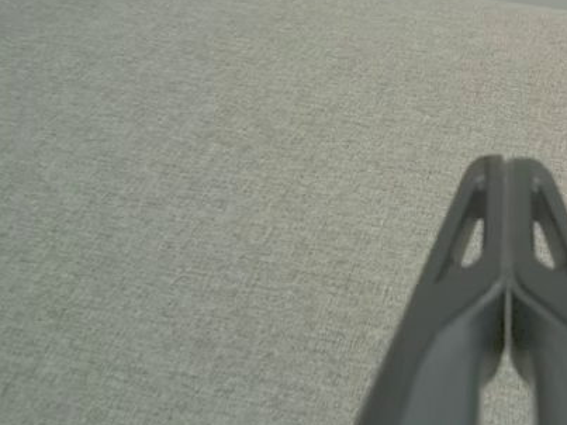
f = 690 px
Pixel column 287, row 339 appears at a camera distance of 25.8 cm.
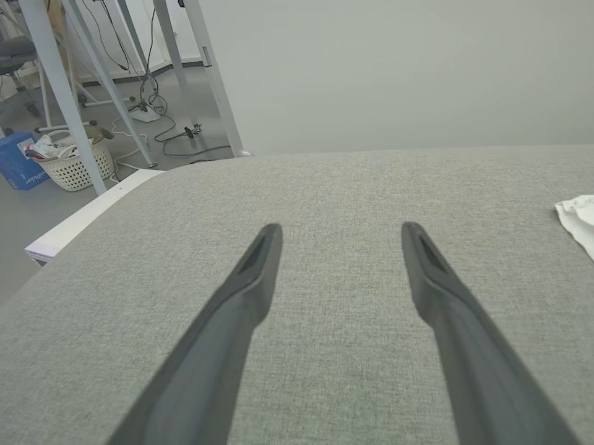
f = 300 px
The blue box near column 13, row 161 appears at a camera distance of 124.5 cm.
